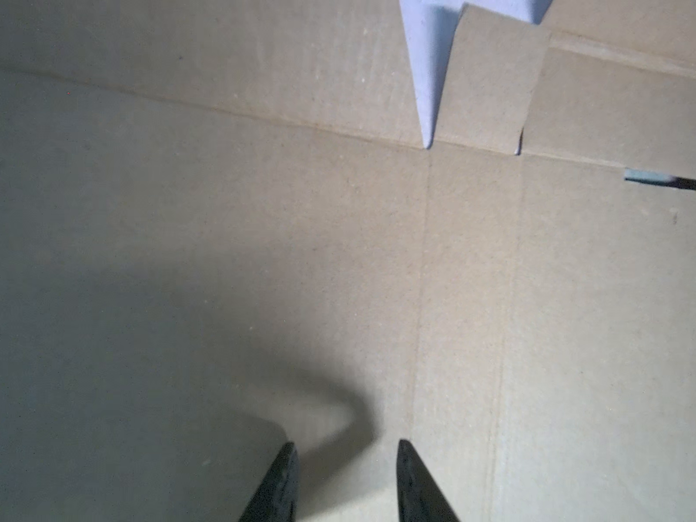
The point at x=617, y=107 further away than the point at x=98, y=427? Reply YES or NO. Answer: YES
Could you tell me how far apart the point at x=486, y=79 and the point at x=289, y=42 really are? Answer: 70 mm
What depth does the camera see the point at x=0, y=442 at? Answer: 76 mm
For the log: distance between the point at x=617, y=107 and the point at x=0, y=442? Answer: 237 mm
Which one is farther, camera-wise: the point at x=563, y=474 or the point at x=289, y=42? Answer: the point at x=563, y=474
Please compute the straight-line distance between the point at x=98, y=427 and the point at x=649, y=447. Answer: 219 mm
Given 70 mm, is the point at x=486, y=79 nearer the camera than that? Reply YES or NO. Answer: NO
